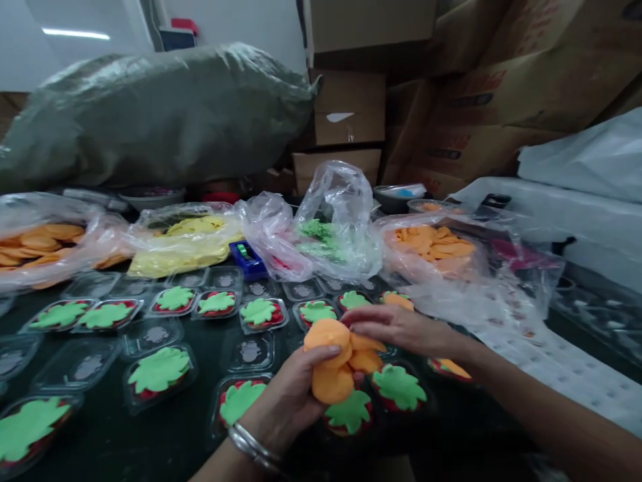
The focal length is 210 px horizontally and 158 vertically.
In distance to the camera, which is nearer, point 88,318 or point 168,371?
point 168,371

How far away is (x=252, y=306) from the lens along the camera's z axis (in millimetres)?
413

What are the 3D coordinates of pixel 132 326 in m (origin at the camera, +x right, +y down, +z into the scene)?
(-0.342, 0.205, 0.351)

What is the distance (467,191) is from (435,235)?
35.2 centimetres

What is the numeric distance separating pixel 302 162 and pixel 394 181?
1.905 feet

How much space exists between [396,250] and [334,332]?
15.70 inches

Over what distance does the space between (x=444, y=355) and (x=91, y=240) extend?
77.1cm

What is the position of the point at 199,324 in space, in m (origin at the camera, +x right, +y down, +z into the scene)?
(-0.231, 0.210, 0.380)

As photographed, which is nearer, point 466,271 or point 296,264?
point 296,264

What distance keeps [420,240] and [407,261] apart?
0.584 feet

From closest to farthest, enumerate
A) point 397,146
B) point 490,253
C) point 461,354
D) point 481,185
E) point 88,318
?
point 461,354
point 88,318
point 490,253
point 481,185
point 397,146

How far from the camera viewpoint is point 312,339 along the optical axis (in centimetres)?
27.7

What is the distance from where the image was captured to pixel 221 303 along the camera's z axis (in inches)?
16.06

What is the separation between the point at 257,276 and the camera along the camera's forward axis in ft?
1.70

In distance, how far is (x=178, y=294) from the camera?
42.3 cm

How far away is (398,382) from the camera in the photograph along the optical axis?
0.32 m

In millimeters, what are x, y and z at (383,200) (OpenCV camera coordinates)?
(299, -259, 1073)

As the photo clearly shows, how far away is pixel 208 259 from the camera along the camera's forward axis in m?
0.55

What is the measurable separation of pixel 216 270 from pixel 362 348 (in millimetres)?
406

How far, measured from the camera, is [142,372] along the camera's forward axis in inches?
10.92

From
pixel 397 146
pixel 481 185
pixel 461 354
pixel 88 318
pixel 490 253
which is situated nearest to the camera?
pixel 461 354

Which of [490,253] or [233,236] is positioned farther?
[490,253]

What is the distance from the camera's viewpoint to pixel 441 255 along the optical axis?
2.186ft
